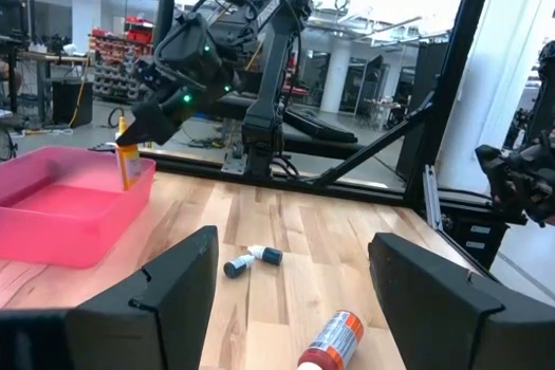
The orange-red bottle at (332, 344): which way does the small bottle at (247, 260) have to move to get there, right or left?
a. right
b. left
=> a
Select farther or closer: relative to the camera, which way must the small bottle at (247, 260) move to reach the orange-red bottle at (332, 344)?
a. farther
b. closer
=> b
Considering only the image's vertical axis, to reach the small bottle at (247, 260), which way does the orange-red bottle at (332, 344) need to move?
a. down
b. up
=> b
